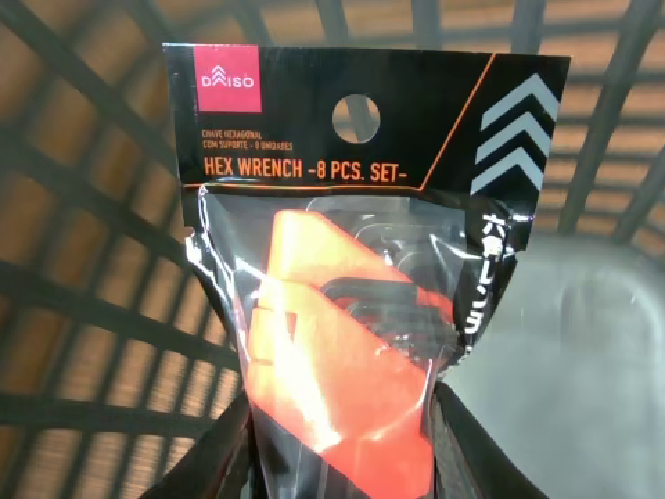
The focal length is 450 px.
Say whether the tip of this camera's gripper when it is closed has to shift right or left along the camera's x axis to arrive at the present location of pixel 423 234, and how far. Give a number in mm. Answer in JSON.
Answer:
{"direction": "right", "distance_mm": 18}

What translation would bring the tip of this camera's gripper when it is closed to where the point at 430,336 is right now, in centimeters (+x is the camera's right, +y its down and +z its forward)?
(1.8, -1.6, -0.3)

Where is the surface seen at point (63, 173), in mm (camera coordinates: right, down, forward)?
(-91, -25, 154)

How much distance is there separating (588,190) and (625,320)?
0.08 m

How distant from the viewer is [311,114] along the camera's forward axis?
0.330 feet

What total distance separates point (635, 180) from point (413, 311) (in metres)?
0.17

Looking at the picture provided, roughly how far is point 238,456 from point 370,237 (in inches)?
1.98

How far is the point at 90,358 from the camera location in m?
0.17

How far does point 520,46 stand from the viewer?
0.530ft

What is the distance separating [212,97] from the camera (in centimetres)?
10.0

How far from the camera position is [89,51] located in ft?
0.52

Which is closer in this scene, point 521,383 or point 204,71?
point 204,71

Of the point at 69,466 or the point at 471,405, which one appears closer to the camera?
the point at 69,466

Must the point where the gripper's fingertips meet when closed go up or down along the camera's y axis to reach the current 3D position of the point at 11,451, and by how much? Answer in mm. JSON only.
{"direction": "down", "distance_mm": 29}

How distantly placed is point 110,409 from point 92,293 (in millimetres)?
47

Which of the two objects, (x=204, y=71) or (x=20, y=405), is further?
(x=20, y=405)

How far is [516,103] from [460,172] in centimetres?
1.9

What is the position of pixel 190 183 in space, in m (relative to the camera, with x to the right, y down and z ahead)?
(-0.033, -0.015, 0.104)

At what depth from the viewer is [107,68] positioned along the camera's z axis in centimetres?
16.4

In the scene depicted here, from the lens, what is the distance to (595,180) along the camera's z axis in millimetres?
215

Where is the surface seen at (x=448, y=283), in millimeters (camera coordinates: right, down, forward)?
(25, 7, 96)

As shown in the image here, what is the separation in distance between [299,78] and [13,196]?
3.98 inches

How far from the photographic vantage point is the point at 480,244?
0.10 meters

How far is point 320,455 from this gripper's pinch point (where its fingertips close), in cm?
1.3

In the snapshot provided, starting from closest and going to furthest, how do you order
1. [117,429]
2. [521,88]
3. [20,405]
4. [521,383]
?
[521,88], [20,405], [117,429], [521,383]

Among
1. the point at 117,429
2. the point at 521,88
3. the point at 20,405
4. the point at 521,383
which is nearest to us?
the point at 521,88

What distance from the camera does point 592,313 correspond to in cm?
24.9
